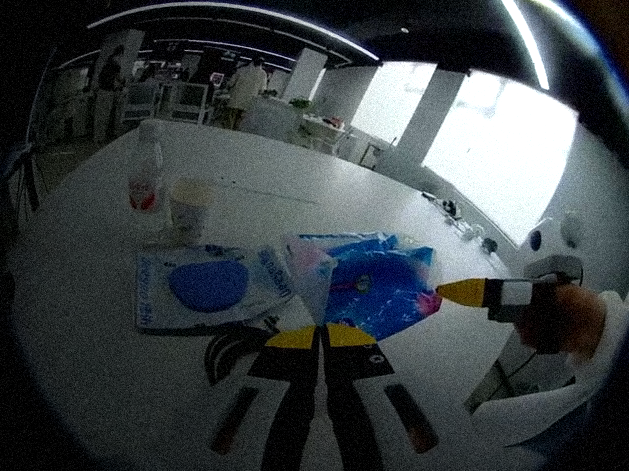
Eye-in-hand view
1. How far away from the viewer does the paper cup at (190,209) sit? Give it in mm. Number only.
228
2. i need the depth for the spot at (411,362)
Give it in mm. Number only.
256
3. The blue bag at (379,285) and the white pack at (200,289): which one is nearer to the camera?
blue bag
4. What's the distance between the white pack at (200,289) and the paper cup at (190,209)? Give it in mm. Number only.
103
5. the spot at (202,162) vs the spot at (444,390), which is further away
spot at (202,162)
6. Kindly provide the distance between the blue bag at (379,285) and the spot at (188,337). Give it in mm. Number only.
205
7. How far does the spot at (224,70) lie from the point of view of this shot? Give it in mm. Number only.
2184
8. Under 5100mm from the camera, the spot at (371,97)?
Yep
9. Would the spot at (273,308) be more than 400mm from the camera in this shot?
Nope
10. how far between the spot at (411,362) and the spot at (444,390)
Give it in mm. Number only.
88
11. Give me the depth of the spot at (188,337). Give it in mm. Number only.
172
